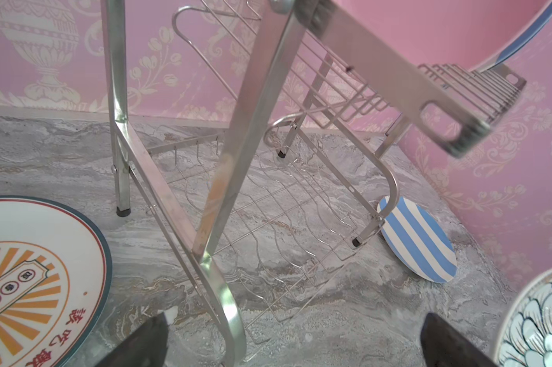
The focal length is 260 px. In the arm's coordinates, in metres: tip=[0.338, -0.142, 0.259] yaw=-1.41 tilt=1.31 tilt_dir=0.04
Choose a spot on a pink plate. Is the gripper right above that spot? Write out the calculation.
Pink plate: at (448, 4)
Where the gripper would land: below the image
Gap right in the image ~ 0.063 m
Gap up in the image ~ 0.158 m
Image right, in the arm's axes = (cos(yaw), sin(yaw)) = (cos(-1.41), sin(-1.41)) = (0.160, -0.987)
Image up, in the arm's axes = (-sin(yaw), cos(yaw)) = (0.987, 0.160)
Move = gap right * image right + gap up * image up = 0.063 * (0.160, -0.987) + 0.158 * (0.987, 0.160) = (0.166, -0.037) m
New position = tip + move = (0.338, -0.142) + (0.166, -0.037) = (0.504, -0.179) m
Distance to move = sqrt(0.166**2 + (-0.037)**2) = 0.170 m
Lined up (within 0.02 m)? 0.170 >= 0.02, so no
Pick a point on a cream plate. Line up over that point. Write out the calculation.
Cream plate: at (18, 256)
Where the gripper would land: below the image
Gap right in the image ~ -0.203 m
Gap up in the image ~ 0.111 m
Image right, in the arm's axes = (cos(yaw), sin(yaw)) = (cos(-1.41), sin(-1.41)) = (0.160, -0.987)
Image up, in the arm's axes = (-sin(yaw), cos(yaw)) = (0.987, 0.160)
Move = gap right * image right + gap up * image up = -0.203 * (0.160, -0.987) + 0.111 * (0.987, 0.160) = (0.077, 0.218) m
New position = tip + move = (0.338, -0.142) + (0.077, 0.218) = (0.415, 0.076) m
Distance to move = sqrt(0.077**2 + 0.218**2) = 0.231 m
Lined up before moving (within 0.02 m)? 0.231 >= 0.02, so no
